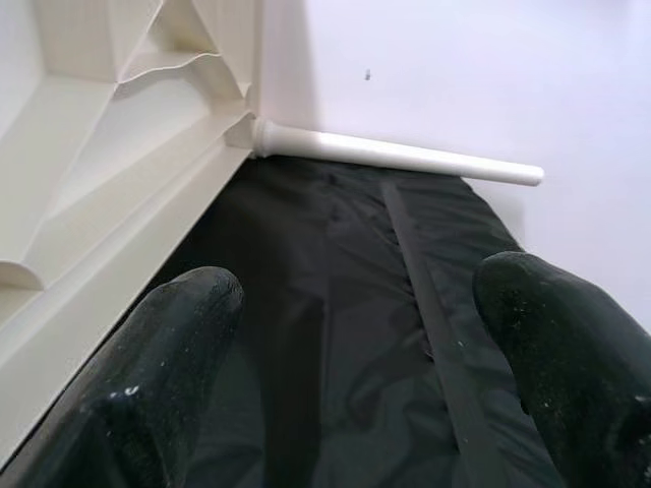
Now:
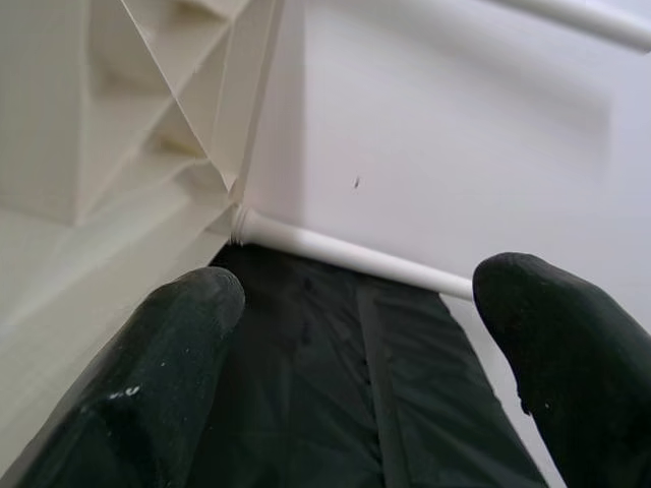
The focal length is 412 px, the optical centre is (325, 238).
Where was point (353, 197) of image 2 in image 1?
[364, 90]
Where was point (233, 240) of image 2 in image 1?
[255, 153]
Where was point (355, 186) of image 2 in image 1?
[366, 78]
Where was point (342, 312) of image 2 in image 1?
[368, 198]
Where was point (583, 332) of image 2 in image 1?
on the gripper
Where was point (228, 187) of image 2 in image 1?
[243, 93]
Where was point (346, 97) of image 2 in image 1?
out of view
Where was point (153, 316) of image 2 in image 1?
on the gripper
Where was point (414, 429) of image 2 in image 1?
[444, 270]
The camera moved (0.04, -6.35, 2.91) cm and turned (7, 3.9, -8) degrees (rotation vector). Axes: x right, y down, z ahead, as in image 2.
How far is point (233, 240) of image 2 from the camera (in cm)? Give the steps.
In image 1: (255, 153)
Lens distortion: small
Corrected for the turn = (255, 153) rotated by (-7, -3.9, 8) degrees = (236, 193)
Disparity in y = 193 - 240 = -47 px
Pixels from centre = 193 - 238 = -45 px
Depth = (focal length · move down - pixels from centre · move ahead) / disparity = (412 · (-6.35) - (-45) · 2.91) / (-47) = (-2616.2 - (-130.95)) / (-47) = -2485.25 / (-47) = 52.9 cm
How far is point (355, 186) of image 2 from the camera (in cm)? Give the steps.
In image 1: (366, 78)
Lens distortion: small
Corrected for the turn = (366, 78) rotated by (-7, -3.9, 8) degrees = (354, 139)
Disparity in y = 139 - 186 = -47 px
Pixels from centre = 139 - 238 = -99 px
Depth = (focal length · move down - pixels from centre · move ahead) / disparity = (412 · (-6.35) - (-99) · 2.91) / (-47) = (-2616.2 - (-288.09)) / (-47) = -2328.11 / (-47) = 49.5 cm
